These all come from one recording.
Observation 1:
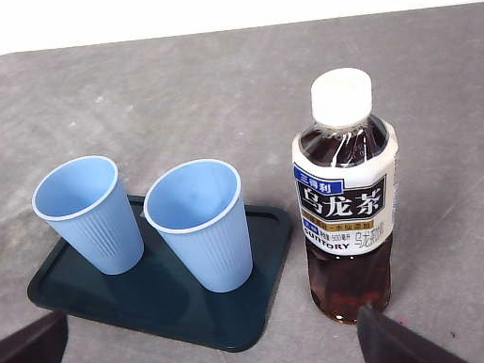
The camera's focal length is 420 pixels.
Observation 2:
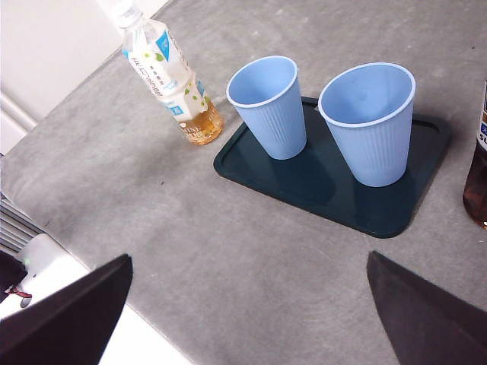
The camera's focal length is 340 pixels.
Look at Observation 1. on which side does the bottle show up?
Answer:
right
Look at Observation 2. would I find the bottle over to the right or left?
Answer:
left
